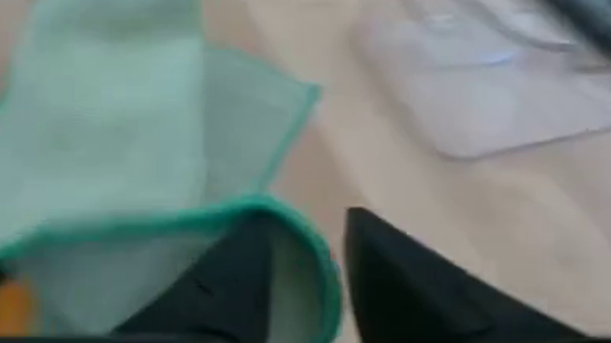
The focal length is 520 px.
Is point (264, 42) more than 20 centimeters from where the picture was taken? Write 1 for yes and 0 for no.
1
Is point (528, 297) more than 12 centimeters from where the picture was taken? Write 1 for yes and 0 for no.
1
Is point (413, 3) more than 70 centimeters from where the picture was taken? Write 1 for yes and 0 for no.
0
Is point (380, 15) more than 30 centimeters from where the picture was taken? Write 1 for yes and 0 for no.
1
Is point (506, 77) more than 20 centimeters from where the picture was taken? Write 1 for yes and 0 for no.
1
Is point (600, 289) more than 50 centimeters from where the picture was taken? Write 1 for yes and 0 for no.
0
